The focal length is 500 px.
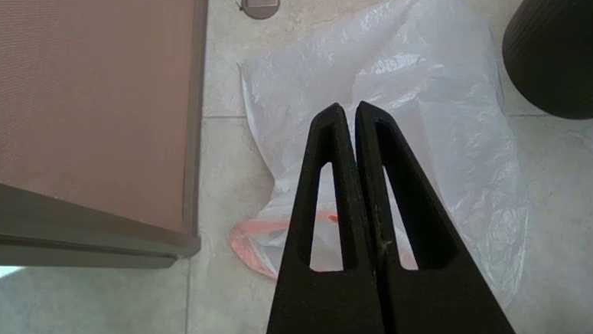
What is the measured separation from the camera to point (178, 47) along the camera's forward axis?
617 mm

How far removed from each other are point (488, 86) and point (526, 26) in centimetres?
11.3

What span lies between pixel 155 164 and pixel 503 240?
1.331 feet

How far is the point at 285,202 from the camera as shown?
1.982 feet

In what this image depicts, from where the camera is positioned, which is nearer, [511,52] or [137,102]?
[137,102]

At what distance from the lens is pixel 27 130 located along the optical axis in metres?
0.29

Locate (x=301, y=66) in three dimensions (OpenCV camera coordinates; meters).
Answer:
(0.006, -0.134, 0.670)

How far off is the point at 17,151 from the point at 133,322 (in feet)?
1.40

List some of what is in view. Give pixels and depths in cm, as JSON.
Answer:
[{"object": "new bag", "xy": [432, 112], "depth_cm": 55.8}]

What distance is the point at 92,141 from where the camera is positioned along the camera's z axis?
376mm

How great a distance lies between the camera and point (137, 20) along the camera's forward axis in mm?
472

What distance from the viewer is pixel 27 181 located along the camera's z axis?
0.948 feet

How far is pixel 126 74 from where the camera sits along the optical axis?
450mm

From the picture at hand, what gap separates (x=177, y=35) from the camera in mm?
609

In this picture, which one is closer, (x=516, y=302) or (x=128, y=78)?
(x=128, y=78)

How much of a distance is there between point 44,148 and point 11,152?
35 millimetres

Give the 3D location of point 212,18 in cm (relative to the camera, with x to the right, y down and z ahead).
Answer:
(-13.0, -22.8, 76.5)

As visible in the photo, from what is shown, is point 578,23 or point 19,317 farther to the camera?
point 19,317
